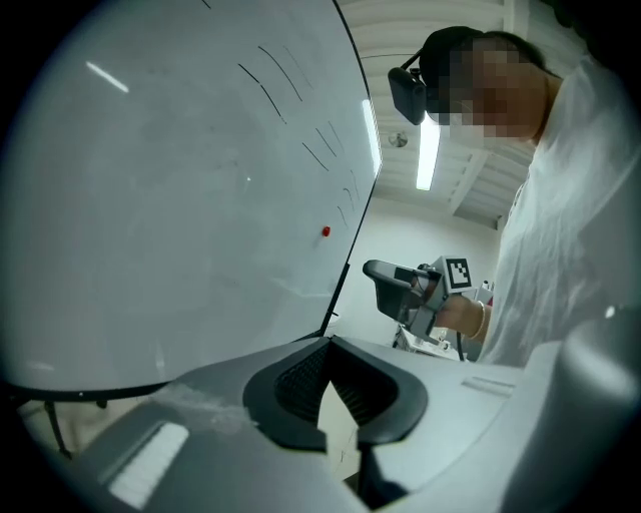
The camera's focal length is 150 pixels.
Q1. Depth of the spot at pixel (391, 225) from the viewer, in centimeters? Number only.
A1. 244.8

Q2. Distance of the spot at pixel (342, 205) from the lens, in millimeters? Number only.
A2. 462

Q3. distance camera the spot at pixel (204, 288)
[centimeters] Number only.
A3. 17.6

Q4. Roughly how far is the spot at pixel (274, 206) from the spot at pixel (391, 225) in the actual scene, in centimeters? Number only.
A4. 258.3

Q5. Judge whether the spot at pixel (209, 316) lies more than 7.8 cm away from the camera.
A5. yes

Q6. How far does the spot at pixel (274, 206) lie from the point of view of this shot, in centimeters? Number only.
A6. 24.5

